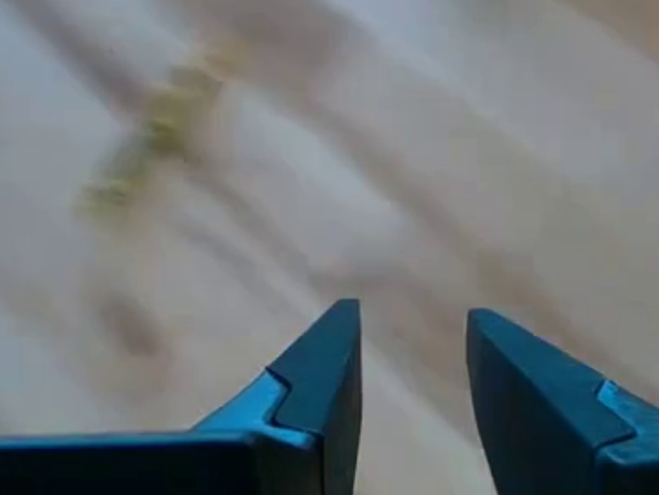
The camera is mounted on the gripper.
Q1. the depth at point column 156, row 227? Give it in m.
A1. 0.241 meters.

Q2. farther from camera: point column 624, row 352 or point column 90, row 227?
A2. Point column 90, row 227.

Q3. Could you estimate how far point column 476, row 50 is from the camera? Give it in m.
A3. 0.191 meters.

